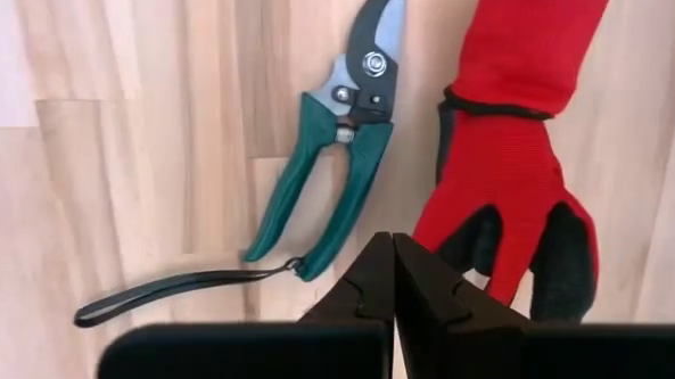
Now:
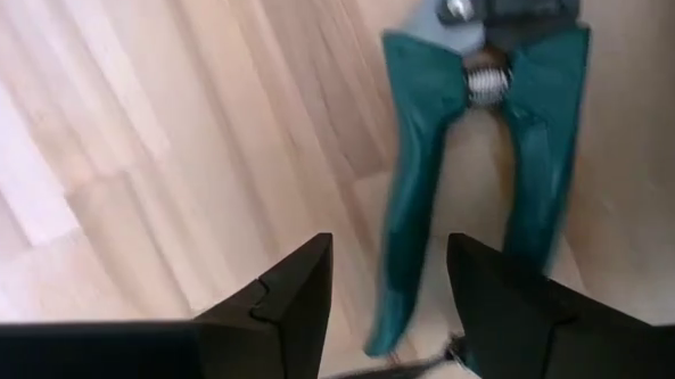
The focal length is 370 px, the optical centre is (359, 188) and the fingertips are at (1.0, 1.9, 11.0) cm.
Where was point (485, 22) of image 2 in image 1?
[352, 106]
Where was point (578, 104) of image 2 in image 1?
[380, 156]
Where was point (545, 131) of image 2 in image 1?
[364, 163]
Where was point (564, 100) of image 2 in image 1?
[374, 153]
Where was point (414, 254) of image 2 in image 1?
[284, 213]
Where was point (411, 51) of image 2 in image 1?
[314, 106]
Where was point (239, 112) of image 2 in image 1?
[199, 94]
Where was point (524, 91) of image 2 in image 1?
[360, 143]
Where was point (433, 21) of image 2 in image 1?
[328, 96]
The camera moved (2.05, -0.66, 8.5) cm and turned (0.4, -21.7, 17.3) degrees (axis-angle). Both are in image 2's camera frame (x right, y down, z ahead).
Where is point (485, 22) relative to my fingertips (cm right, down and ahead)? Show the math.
In image 1: (352, 106)
Lens distortion: small
With the camera's turn undone = (352, 106) rotated by (-0.4, 21.7, -17.3) degrees = (470, 89)
Shift in y = 89 - 22 = 67 px
Pixels from centre = 89 - 188 = -99 px
Depth = (focal length × move down - pixels from centre × move ahead) / shift = (370 × (-0.66) - (-99) × 8.5) / 67 = (-244.2 - (-841.5)) / 67 = 597.3 / 67 = 8.9 cm
Right of the camera = (x - centre x) × depth / focal length = (485 - 359) × 8.9 / 370 = 3.0 cm
Down from the camera = (y - centre y) × depth / focal length = (22 - 188) × 8.9 / 370 = -4.0 cm
Offset = (right, down, depth) - fingertips = (3.0, -4.0, 8.9) - (1.0, 1.9, 11.0) = (2.0, -5.9, -2.1) cm
Between the fingers? no
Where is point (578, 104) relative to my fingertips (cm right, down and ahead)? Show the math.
In image 1: (380, 156)
Lens distortion: small
With the camera's turn undone = (380, 156) rotated by (-0.4, 21.7, -17.3) degrees = (517, 128)
Shift in x = 517 - 578 = -61 px
Pixels from centre = 517 - 359 = 158 px
Depth = (focal length × move right - pixels from centre × move ahead) / shift = (370 × 2.05 - 158 × 8.5) / (-61) = (758.5 - 1343) / (-61) = -584.5 / (-61) = 9.6 cm
Right of the camera = (x - centre x) × depth / focal length = (578 - 359) × 9.6 / 370 = 5.7 cm
Down from the camera = (y - centre y) × depth / focal length = (104 - 188) × 9.6 / 370 = -2.2 cm
Offset = (right, down, depth) - fingertips = (5.7, -2.2, 9.6) - (1.0, 1.9, 11.0) = (4.7, -4.1, -1.4) cm
Between the fingers? no
